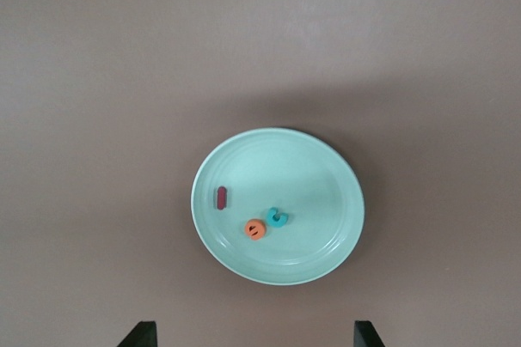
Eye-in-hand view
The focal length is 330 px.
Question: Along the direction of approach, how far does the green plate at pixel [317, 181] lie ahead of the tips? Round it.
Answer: 22 centimeters

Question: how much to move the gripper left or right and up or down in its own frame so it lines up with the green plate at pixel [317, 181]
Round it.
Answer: 6 centimeters right and 7 centimeters up

